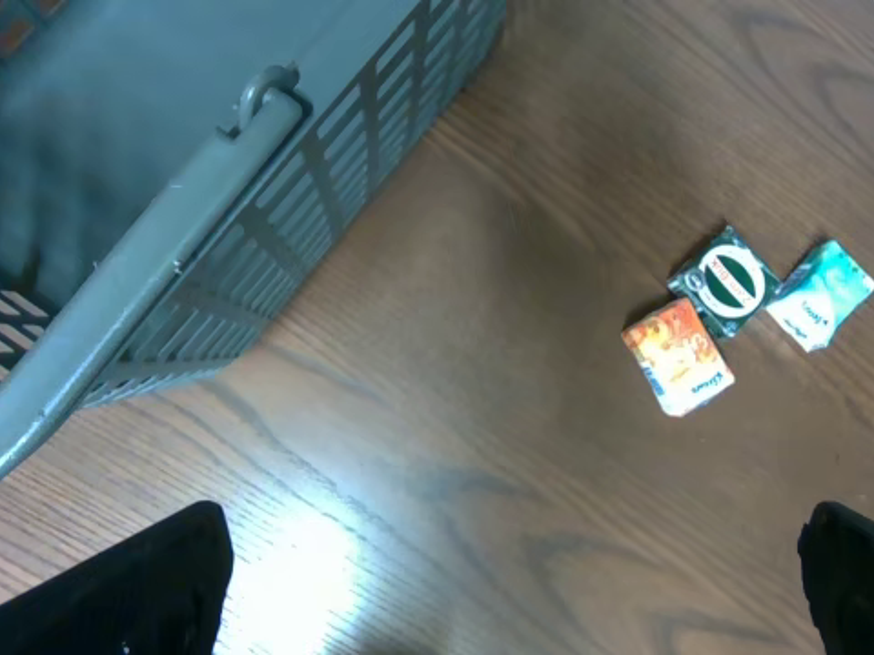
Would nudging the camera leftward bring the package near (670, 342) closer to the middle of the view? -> no
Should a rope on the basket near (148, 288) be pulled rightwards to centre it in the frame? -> yes
